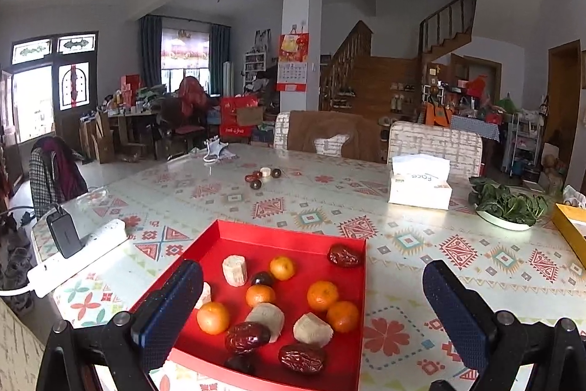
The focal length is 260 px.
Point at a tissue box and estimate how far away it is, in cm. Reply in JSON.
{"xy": [412, 189], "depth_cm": 53.0}
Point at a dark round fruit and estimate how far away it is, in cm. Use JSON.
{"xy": [263, 277], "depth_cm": 29.8}
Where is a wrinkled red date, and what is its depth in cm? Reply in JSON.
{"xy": [299, 357], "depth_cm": 19.4}
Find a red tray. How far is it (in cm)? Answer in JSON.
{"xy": [200, 351], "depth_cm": 20.6}
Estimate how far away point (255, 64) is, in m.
6.45
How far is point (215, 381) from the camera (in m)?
0.18
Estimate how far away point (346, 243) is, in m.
0.37
